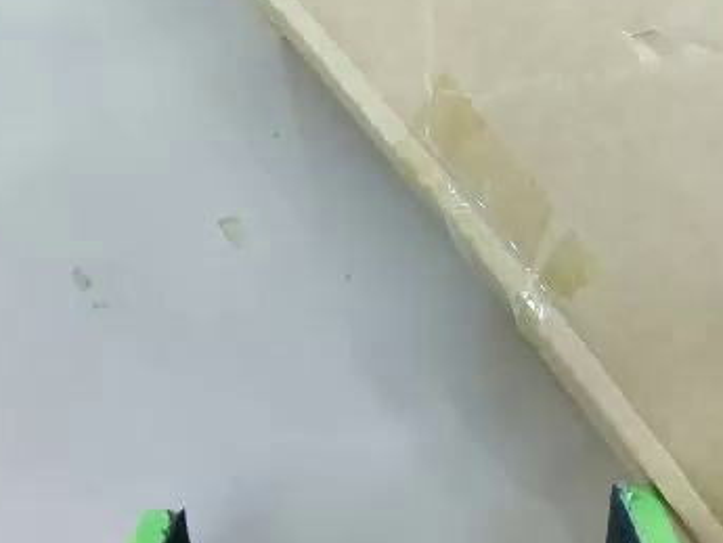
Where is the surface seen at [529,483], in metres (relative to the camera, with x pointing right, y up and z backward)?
(0.053, -0.066, -0.229)

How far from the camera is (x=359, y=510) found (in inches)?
9.28

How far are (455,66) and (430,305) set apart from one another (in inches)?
4.68

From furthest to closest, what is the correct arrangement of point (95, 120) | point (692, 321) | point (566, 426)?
point (95, 120) > point (566, 426) > point (692, 321)

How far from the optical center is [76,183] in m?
0.268

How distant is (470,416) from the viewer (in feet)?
0.770

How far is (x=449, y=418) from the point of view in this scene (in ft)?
0.773

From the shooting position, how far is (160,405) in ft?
0.822

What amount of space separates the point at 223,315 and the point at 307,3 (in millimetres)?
130

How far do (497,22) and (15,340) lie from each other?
0.709 ft

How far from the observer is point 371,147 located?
0.253 m

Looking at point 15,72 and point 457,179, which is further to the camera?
point 15,72

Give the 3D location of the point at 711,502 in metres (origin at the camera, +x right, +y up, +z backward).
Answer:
(0.066, -0.043, -0.128)

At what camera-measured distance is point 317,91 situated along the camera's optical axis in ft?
0.848

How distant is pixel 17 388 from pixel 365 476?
13.2 cm

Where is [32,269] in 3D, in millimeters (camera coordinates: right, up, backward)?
(-122, 1, -266)

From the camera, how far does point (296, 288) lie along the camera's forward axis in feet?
0.817

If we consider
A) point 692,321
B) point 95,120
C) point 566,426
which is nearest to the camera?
point 692,321

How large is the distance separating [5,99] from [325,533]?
20.7 centimetres

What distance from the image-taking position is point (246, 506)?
0.792 feet

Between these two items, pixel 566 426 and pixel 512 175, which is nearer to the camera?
pixel 512 175

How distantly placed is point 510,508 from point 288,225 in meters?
0.117
